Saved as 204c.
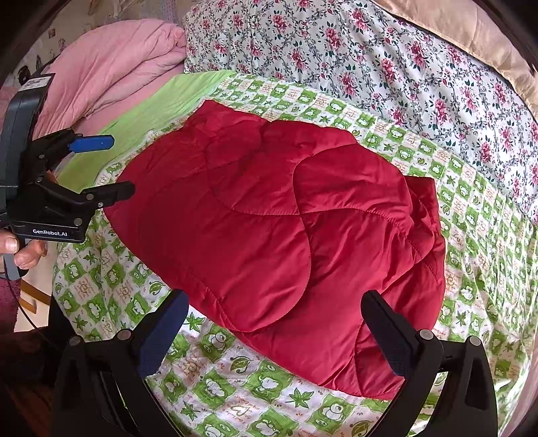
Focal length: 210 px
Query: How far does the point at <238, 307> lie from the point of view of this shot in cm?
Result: 16.4 centimetres.
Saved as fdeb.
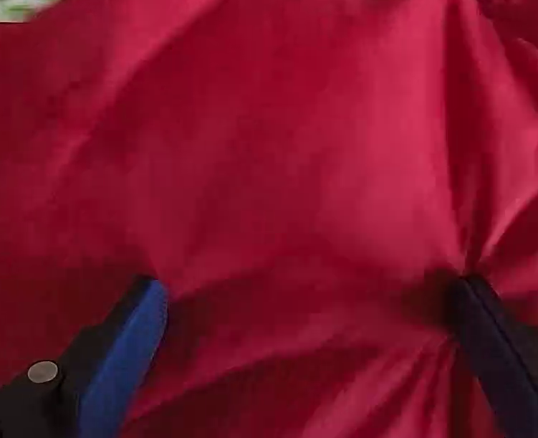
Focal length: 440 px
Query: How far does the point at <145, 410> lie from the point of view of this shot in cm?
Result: 10.5 centimetres.
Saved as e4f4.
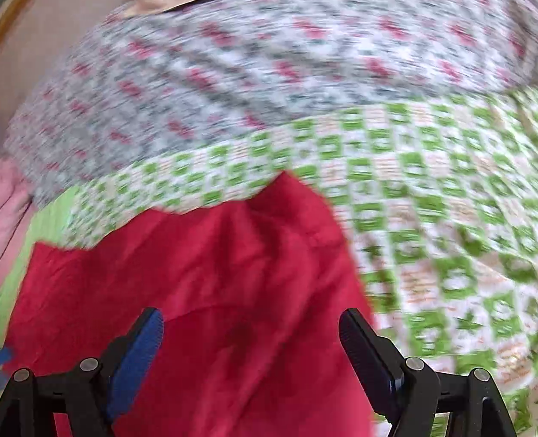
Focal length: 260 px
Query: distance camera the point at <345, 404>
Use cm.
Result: 11.1 centimetres.
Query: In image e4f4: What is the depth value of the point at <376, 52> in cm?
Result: 33.6 centimetres.
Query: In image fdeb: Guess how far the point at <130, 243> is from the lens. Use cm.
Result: 12.0 centimetres.
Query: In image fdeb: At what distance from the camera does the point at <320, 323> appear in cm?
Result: 10.4 centimetres.
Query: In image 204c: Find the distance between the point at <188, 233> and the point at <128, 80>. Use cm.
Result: 74.6 centimetres.
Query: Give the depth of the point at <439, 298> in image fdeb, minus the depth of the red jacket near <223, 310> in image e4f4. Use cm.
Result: -7.1 centimetres.
